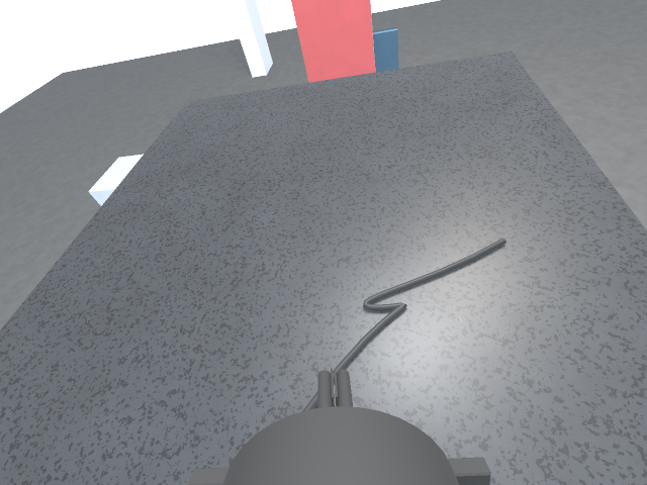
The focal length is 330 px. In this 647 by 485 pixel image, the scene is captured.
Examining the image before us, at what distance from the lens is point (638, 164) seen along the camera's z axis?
149.8 cm

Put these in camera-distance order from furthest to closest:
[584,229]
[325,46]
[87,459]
[325,46]
[584,229]
[87,459]

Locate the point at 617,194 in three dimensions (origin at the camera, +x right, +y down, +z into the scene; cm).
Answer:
(27.0, -4.4, 30.6)

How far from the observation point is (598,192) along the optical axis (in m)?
0.311

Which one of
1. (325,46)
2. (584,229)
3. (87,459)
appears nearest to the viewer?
(87,459)

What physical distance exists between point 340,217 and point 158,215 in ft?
0.775

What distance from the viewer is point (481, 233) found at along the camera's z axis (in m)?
0.305

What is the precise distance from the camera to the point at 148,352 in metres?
0.287

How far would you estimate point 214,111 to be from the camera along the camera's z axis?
60.9 cm

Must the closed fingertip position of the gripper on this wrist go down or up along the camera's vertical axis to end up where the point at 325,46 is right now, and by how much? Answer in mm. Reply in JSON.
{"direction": "up", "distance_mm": 963}

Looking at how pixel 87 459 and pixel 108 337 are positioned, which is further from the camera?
pixel 108 337

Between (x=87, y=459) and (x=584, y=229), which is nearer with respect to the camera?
(x=87, y=459)

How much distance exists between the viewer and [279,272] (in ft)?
1.048

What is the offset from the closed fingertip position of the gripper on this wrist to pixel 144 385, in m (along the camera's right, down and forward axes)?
(-0.148, 0.050, 0.108)

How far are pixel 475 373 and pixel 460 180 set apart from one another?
21.0cm

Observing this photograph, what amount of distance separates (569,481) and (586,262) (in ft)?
0.531

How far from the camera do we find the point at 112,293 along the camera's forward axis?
343 millimetres

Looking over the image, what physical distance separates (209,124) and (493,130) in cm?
44.3

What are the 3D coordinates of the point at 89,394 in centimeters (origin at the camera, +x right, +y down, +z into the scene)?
(-19.0, 12.3, 27.0)

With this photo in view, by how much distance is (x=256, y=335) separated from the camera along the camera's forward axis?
0.277 m

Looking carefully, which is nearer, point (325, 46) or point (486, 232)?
point (486, 232)

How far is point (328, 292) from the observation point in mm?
293

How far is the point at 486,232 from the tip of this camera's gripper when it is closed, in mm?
218

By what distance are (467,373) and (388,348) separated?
0.181 ft

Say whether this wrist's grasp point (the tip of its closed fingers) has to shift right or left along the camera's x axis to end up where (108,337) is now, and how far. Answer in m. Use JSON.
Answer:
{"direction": "left", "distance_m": 0.202}

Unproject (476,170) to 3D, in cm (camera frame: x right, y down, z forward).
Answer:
(16.8, -7.9, 36.5)
